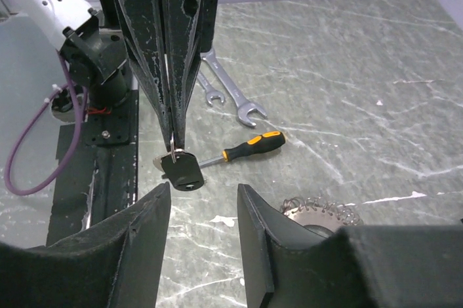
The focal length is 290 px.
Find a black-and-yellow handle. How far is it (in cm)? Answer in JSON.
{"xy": [268, 141], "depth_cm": 43.8}
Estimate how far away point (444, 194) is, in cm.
42.8
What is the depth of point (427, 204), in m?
0.420
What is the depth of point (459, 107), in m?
0.514
